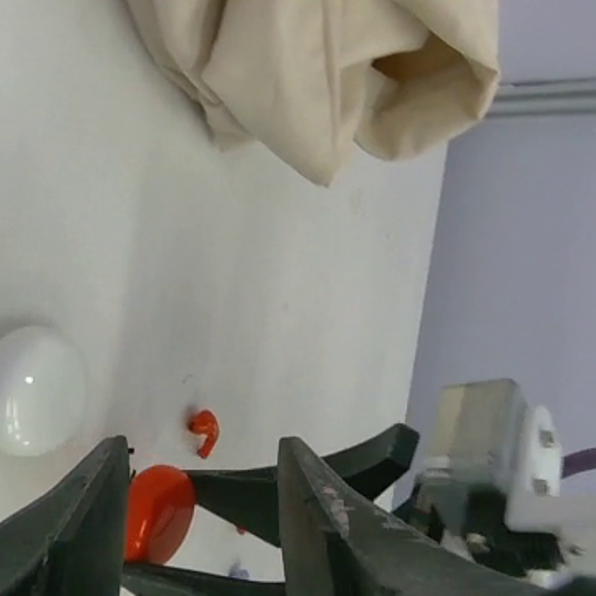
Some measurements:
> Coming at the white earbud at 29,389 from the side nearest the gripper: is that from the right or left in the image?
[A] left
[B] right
B
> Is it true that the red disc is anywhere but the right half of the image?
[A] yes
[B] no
A
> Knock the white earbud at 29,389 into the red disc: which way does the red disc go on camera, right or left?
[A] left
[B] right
B
